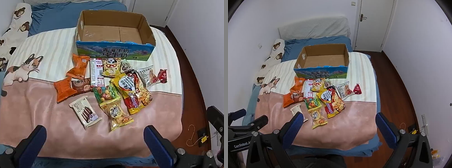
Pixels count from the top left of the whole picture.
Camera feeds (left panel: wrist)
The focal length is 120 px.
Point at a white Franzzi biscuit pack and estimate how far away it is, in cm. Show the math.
Pixel: (85, 113)
Opposite edges: (76, 99), (93, 124)
Apparent size = √((93 − 76)² + (124 − 99)²) = 30 px
Physical size ≈ 11.7 cm
Depth = focal length × physical size / apparent size = 120 × 11.7 / 30 = 46.8 cm
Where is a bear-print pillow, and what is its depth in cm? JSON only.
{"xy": [16, 25], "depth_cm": 94.3}
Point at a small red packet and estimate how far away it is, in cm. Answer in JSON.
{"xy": [162, 76], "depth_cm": 50.8}
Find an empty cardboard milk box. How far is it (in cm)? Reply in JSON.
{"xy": [147, 26], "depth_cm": 48.2}
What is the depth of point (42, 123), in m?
0.42
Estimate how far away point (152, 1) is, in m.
1.36
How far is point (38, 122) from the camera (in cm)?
41.6
